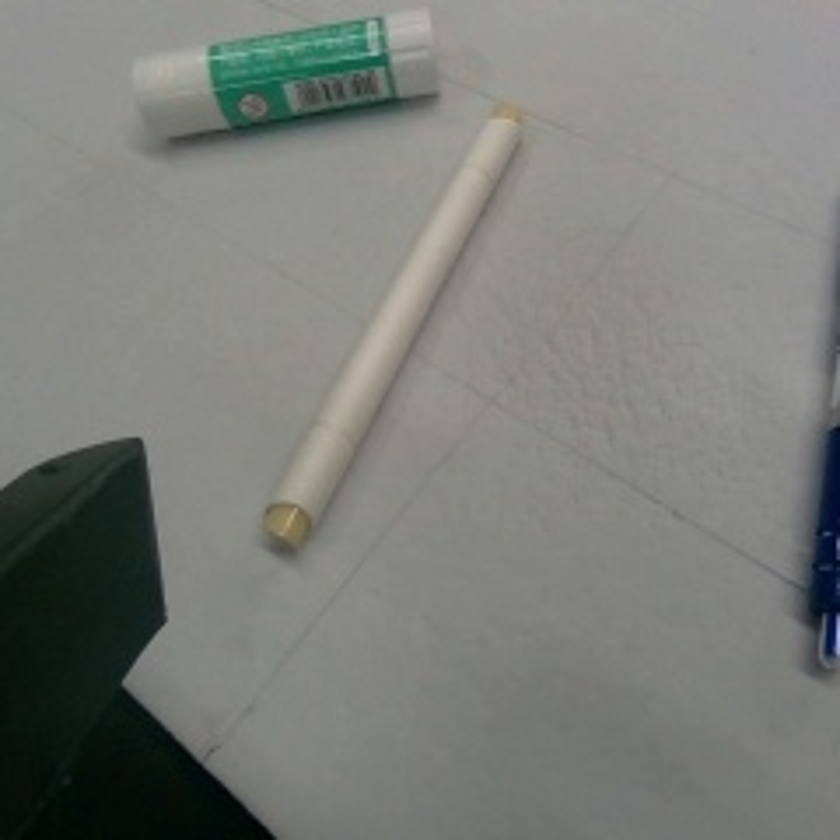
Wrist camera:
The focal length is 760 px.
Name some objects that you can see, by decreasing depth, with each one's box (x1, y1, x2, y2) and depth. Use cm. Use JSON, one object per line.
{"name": "white green glue stick", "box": [133, 10, 438, 140], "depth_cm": 23.5}
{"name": "white stick", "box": [262, 102, 522, 550], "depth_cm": 19.4}

